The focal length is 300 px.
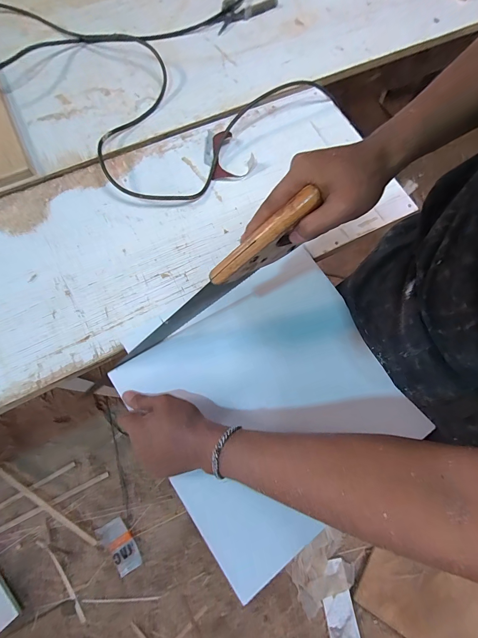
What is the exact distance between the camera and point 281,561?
393 mm

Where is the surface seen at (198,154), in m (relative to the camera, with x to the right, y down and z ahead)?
(-0.081, -0.330, 0.605)

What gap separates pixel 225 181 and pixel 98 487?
1219mm

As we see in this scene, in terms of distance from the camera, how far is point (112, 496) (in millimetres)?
1167

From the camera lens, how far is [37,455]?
3.873 ft

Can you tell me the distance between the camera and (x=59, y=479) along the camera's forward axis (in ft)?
3.861

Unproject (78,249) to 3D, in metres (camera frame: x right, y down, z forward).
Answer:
(-0.279, -0.120, 0.524)

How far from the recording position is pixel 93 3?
753 millimetres

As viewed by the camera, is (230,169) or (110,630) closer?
(230,169)

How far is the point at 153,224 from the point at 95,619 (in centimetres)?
133.8

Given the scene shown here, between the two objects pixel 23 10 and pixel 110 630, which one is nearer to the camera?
pixel 23 10

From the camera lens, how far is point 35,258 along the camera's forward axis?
521 mm

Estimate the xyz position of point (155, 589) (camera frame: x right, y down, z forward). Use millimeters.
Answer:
(-298, 964, 1075)

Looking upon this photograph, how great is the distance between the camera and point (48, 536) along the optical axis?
3.688 feet

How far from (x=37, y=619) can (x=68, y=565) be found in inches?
6.65

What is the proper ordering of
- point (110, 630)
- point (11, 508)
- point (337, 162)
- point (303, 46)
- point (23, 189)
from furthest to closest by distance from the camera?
point (11, 508), point (110, 630), point (303, 46), point (23, 189), point (337, 162)

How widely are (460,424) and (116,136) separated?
29.44 inches

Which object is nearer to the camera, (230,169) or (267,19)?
(230,169)

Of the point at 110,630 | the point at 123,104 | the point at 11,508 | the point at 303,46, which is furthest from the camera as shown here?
the point at 11,508

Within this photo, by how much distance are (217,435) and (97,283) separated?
12.92 inches

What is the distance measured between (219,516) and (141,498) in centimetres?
95.2

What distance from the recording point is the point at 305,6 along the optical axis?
74.9 cm

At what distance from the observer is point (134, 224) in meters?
0.547
